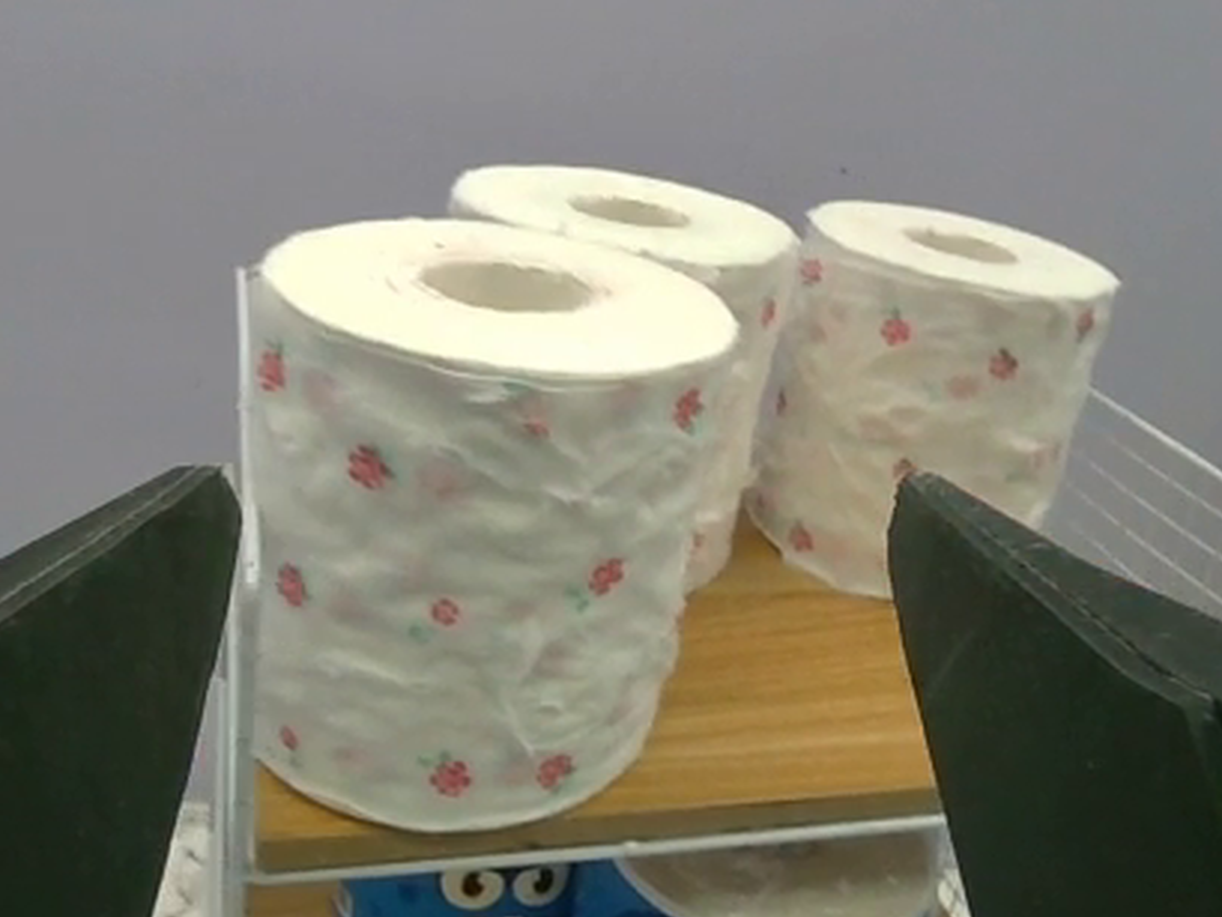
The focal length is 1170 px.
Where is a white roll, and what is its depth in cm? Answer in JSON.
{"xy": [479, 416], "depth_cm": 23.2}
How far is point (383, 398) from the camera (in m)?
0.233
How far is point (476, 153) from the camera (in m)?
0.662
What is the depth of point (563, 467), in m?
0.238
